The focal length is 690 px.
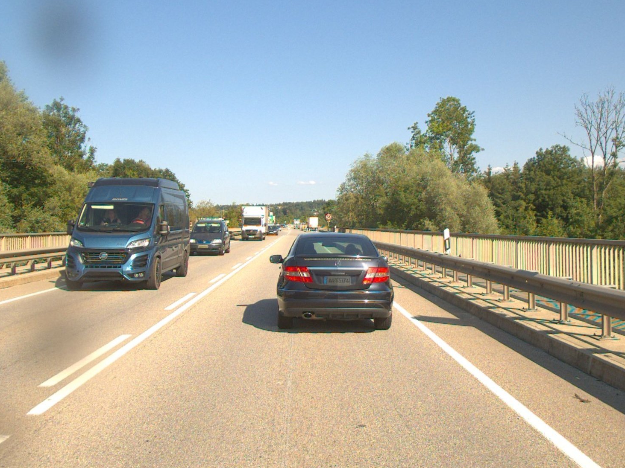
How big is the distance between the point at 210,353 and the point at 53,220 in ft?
134

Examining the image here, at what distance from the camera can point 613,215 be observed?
71.8 m

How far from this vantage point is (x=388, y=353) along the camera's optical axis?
8.29m

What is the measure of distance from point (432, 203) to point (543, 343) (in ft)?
168

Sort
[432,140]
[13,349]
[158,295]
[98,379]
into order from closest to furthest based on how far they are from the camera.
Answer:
[98,379] → [13,349] → [158,295] → [432,140]

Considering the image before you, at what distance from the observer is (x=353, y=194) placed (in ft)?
227

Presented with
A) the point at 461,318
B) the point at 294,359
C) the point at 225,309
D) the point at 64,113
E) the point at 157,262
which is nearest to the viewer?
the point at 294,359

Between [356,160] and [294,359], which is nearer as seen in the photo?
[294,359]

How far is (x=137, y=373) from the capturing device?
707cm

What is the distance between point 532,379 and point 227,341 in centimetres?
392

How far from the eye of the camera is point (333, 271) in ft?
29.0

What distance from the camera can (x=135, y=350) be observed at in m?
8.31

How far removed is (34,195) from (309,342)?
40.7m

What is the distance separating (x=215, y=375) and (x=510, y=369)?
10.2 ft

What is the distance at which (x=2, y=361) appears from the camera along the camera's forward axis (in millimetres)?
7783

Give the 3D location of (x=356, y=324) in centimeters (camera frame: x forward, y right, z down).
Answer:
(968, 61, 121)

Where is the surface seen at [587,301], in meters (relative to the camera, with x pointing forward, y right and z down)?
(8.04, 3.20, 0.75)

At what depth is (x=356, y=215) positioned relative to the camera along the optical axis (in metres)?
69.5

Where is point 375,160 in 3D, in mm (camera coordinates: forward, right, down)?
(68130, 6216, -6933)

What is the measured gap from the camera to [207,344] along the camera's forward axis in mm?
8877

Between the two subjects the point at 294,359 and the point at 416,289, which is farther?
the point at 416,289

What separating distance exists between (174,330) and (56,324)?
1.94 metres

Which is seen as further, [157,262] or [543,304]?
[157,262]
